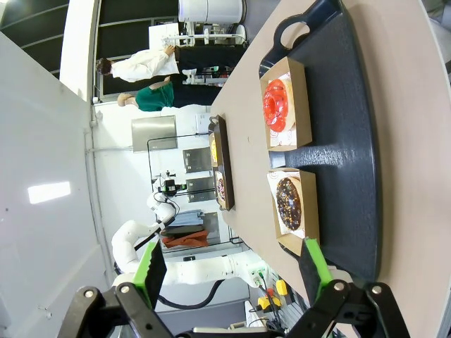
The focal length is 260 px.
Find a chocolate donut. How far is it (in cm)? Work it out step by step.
Location: (287, 195)
Edges: (285, 178), (292, 230)
Apparent span = √((292 - 285)² + (230 - 178)²) = 52 px
Physical span ≈ 9.1 cm
Depth = focal length · physical span / apparent span = 260 · 9.1 / 52 = 45.5 cm
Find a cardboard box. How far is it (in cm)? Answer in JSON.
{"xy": [287, 65], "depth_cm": 36.8}
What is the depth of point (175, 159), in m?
4.579
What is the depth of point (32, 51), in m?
3.264
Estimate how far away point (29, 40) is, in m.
3.212
